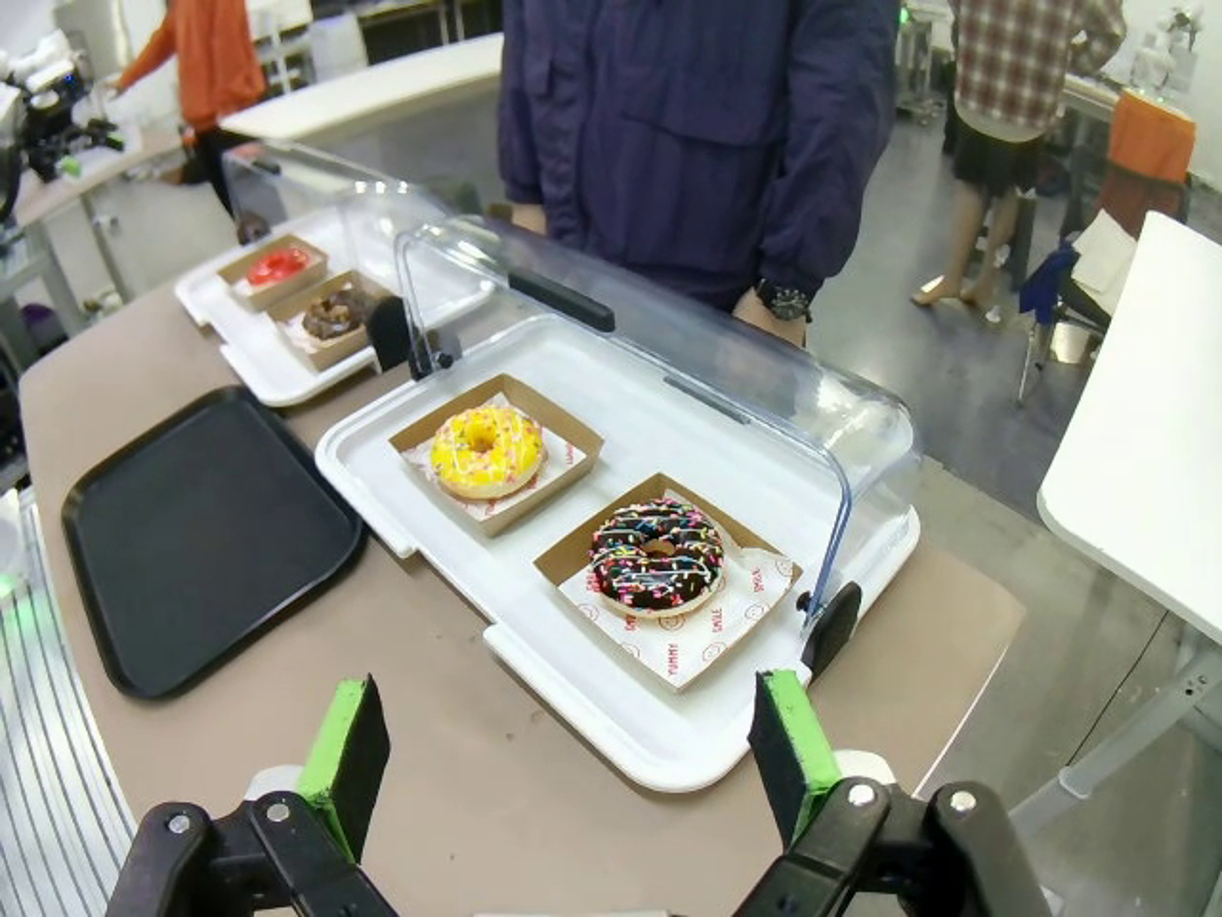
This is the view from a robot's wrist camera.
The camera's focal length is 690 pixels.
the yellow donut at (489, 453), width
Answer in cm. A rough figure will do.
Around 9 cm.
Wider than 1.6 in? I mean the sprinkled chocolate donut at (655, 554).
Yes.
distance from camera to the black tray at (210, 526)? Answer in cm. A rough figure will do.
Around 56 cm.
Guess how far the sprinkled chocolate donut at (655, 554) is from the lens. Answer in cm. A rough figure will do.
Around 47 cm.
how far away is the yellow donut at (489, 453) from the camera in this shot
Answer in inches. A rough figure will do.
Around 22 in.
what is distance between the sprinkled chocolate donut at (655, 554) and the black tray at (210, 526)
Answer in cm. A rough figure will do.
Around 41 cm.
